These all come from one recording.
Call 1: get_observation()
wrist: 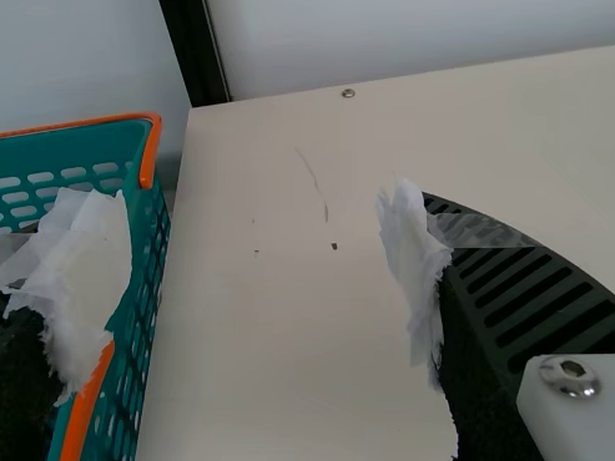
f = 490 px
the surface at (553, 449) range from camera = 6.3 centimeters
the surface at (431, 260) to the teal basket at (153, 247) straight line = 27.4 centimeters
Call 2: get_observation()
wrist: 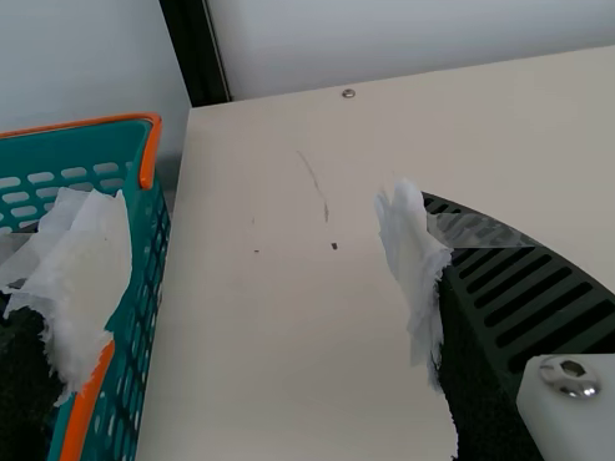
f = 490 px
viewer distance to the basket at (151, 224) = 34.0 centimeters
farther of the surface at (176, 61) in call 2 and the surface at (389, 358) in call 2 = The surface at (176, 61) in call 2
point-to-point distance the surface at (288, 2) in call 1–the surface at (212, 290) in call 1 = 28.5 centimeters
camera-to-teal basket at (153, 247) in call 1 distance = 33.8 centimeters
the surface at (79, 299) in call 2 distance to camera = 9.9 centimeters
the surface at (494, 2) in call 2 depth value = 46.4 centimeters
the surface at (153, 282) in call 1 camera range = 32.9 centimeters
